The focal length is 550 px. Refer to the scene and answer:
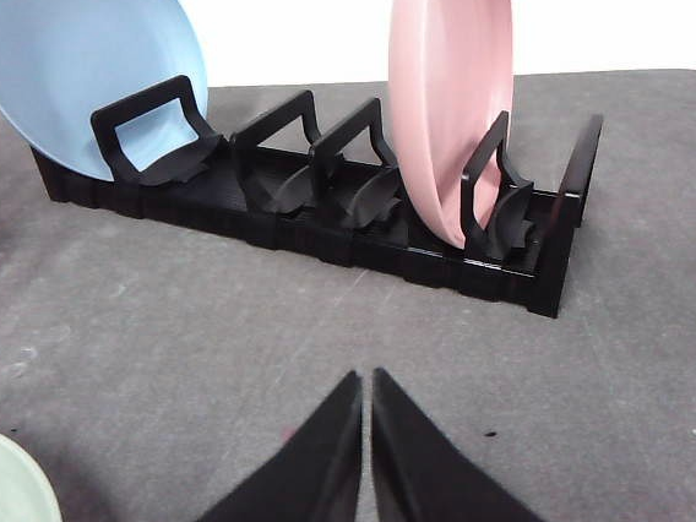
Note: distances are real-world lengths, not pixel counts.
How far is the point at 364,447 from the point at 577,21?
23.89 inches

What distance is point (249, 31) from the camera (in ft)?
2.19

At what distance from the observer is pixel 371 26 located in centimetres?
66.1

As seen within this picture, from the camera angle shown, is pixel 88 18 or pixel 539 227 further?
pixel 88 18

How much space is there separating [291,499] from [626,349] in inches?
10.47

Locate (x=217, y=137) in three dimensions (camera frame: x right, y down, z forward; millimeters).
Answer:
(-116, -109, 496)

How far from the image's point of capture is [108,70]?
0.46 m

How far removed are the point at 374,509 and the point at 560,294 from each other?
0.16 meters

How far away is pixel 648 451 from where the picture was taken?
24.0cm

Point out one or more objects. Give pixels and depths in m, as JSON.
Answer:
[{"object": "blue plate", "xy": [66, 63], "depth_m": 0.430}, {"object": "pink dish", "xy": [451, 99], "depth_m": 0.372}]

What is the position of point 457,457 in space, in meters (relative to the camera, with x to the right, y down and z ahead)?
(0.017, 0.030, 0.085)

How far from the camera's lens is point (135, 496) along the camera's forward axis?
0.24 meters

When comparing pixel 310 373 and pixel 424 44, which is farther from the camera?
pixel 310 373

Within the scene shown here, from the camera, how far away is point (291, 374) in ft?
0.95

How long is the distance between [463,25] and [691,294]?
221 millimetres

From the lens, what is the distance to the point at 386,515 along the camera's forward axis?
0.310 feet

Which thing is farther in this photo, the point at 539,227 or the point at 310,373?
the point at 539,227

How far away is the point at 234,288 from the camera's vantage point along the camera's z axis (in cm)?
35.3
